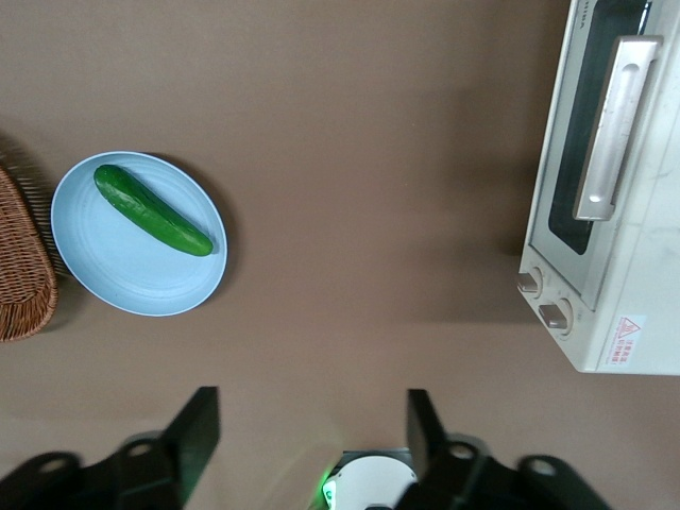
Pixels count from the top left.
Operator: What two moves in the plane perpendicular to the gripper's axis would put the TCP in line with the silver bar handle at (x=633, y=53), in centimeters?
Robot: Move the gripper 20.9 centimeters to the right and 17.6 centimeters up.
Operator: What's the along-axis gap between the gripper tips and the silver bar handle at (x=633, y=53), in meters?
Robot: Estimated 0.150 meters.
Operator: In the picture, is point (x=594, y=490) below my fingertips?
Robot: Yes.
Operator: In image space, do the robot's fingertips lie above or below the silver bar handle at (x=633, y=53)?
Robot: The robot's fingertips appear below the silver bar handle at (x=633, y=53) in the photo.
